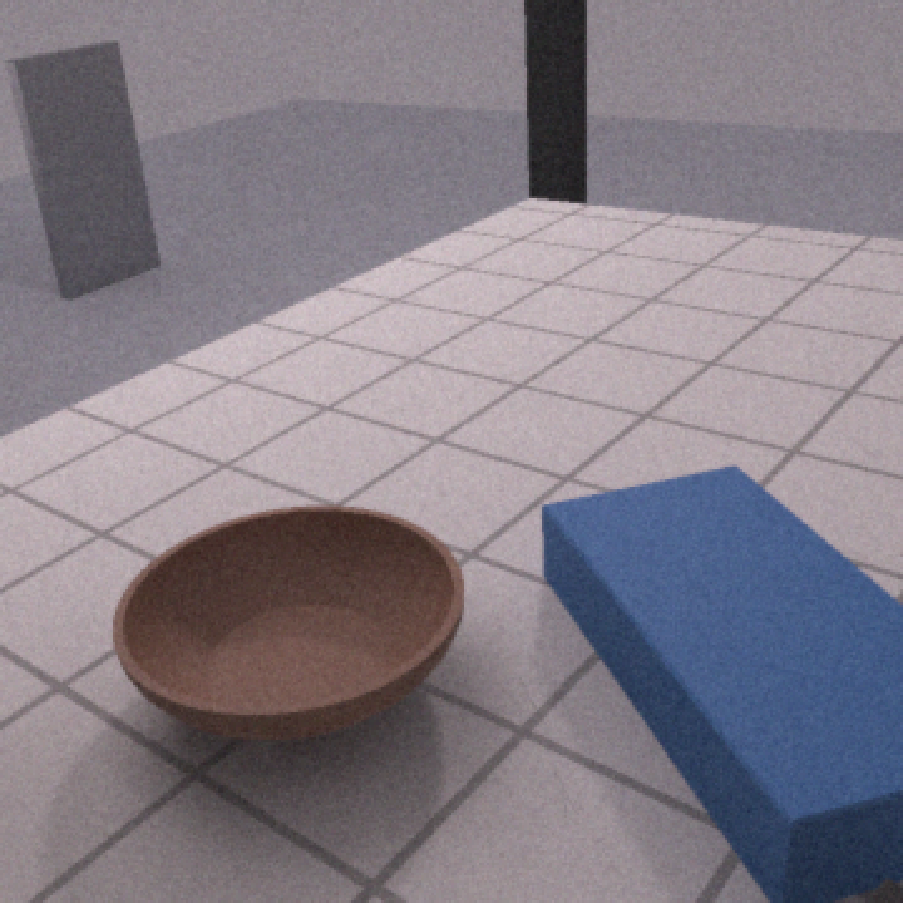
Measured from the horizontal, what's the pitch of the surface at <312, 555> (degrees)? 47
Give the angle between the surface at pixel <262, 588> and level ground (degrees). 35
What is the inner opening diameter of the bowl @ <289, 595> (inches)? 3.2
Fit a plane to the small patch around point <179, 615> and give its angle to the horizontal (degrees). 44
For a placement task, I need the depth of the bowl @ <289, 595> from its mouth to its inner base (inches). 0.8
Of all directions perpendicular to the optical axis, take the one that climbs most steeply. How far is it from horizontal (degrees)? 62
